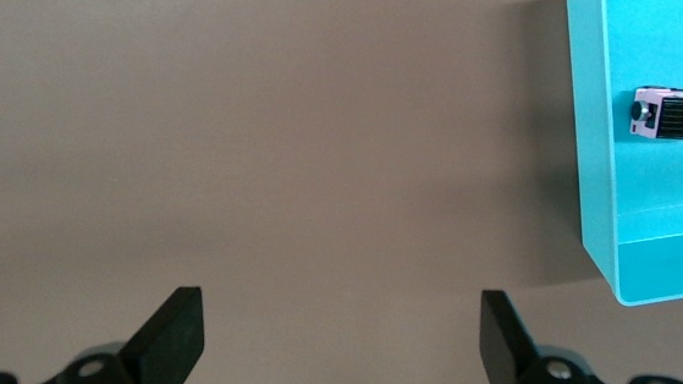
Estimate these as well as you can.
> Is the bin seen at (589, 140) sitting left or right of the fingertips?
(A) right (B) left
A
